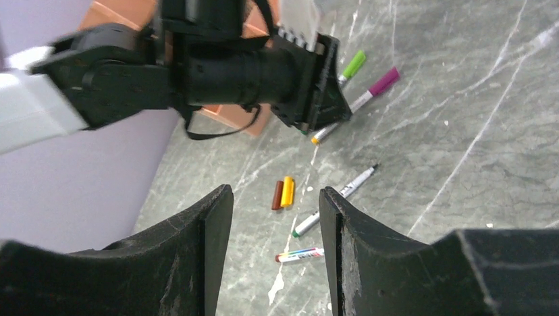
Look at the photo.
From the lens, pixel 285,217 is about 39.9cm away.
The scene depth at pixel 231,269 is 43.2cm.
Between pixel 238,290 and pixel 269,127, the one more in the foreground is pixel 238,290.
Depth comparison of pixel 213,202 and pixel 507,123: the farther is pixel 507,123.
Pixel 219,115 has a depth from the camera of 45.7cm.
